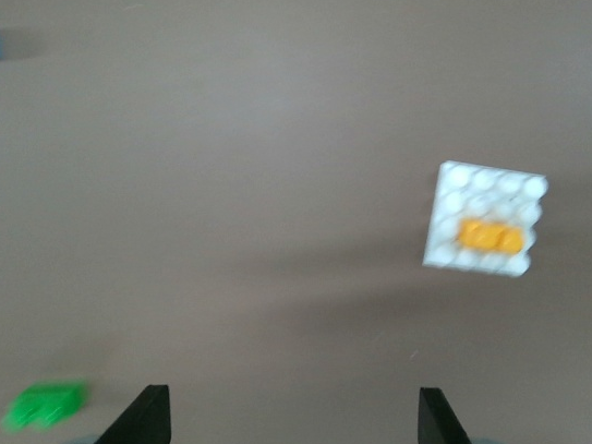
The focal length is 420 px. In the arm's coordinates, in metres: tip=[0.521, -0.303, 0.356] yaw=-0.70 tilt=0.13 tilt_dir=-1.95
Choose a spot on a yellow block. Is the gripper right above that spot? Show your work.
Yellow block: at (488, 236)
Going straight down, the gripper lands at: (302, 227)
Gap right in the picture ≈ 0.214 m
Gap up in the picture ≈ -0.008 m
Picture right, in the arm's axes = (cos(yaw), sin(yaw)) = (cos(-0.70), sin(-0.70)) = (0.765, -0.644)
Picture up, in the arm's axes = (-sin(yaw), cos(yaw)) = (0.644, 0.765)
Move = gap right × picture right + gap up × picture up = 0.214 × (0.765, -0.644) + (-0.008) × (0.644, 0.765) = (0.159, -0.144) m
Target = tip + move = (0.521, -0.303) + (0.159, -0.144) = (0.680, -0.447) m
Distance to move = √(0.159² + (-0.144)²) = 0.215 m
Lined up (within 0.02 m)? 0.215 ≥ 0.02, so no
